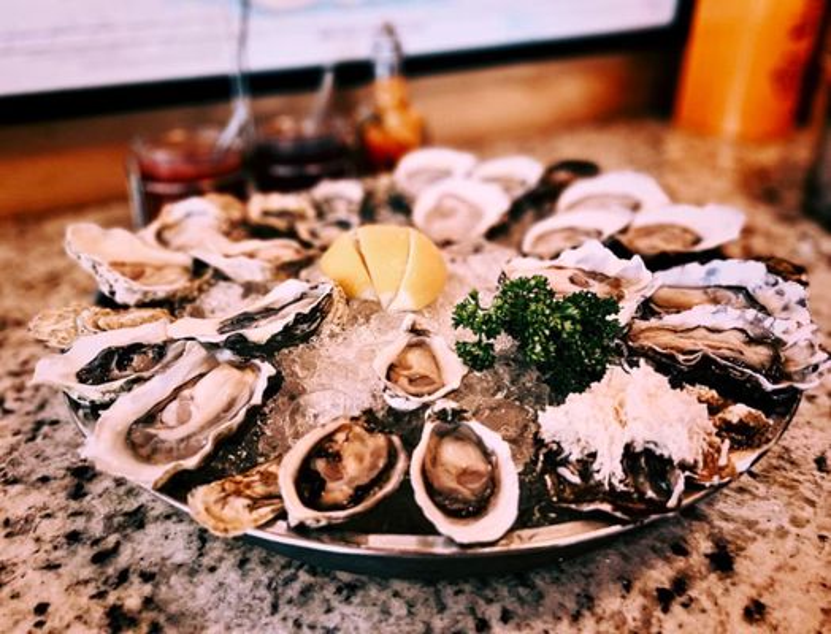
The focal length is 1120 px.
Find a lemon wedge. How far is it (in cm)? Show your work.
Position in the image: (387, 267)
Endpoints: (324, 254), (446, 278)
Size in the image = √((446 − 324)² + (278 − 254)²) = 124 px
Real size ≈ 6.7 cm
Depth = focal length × real size / size in the image = 1120 × 6.7 / 124 = 60.5 cm
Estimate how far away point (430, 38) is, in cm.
94.7
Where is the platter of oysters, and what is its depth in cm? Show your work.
Position in the image: (392, 370)
Endpoints: (37, 370), (823, 351)
Size in the image = √((823 − 37)² + (370 − 351)²) = 786 px
Real size ≈ 37.8 cm
Depth = focal length × real size / size in the image = 1120 × 37.8 / 786 = 53.9 cm
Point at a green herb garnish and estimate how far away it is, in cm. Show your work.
Position in the image: (543, 332)
Endpoints: (454, 314), (616, 346)
Size in the image = √((616 − 454)² + (346 − 314)²) = 165 px
Real size ≈ 7.8 cm
Depth = focal length × real size / size in the image = 1120 × 7.8 / 165 = 52.9 cm
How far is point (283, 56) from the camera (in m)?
0.89
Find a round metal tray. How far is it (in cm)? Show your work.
Position in the image: (449, 550)
Endpoints: (145, 487), (779, 436)
Size in the image = √((779 − 145)² + (487 − 436)²) = 636 px
Real size ≈ 26.2 cm
Depth = focal length × real size / size in the image = 1120 × 26.2 / 636 = 46.1 cm
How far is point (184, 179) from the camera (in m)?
0.78
